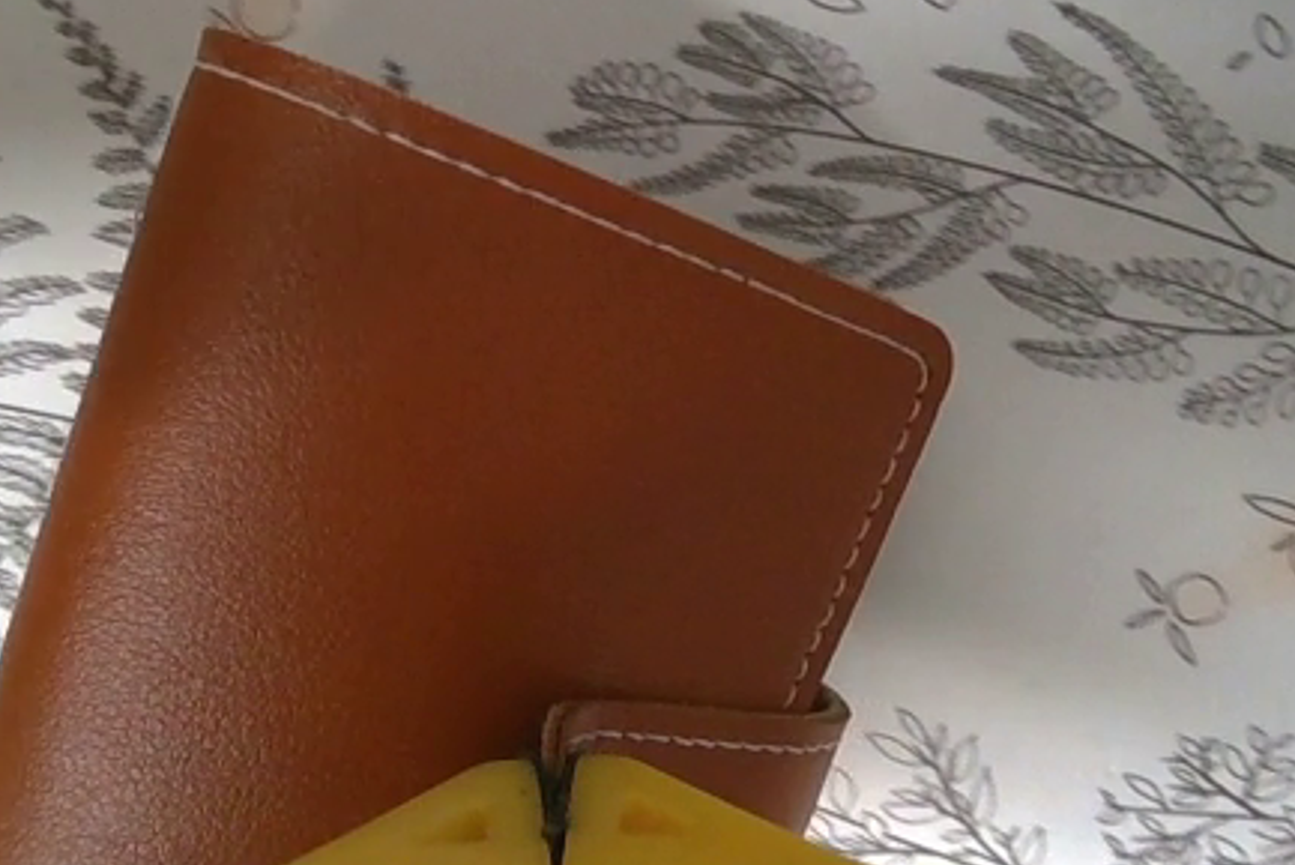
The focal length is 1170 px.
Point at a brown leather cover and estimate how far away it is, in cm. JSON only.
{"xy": [474, 459], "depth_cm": 9.8}
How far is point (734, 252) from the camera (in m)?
0.100
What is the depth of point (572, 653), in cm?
10.2
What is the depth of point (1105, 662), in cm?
12.6
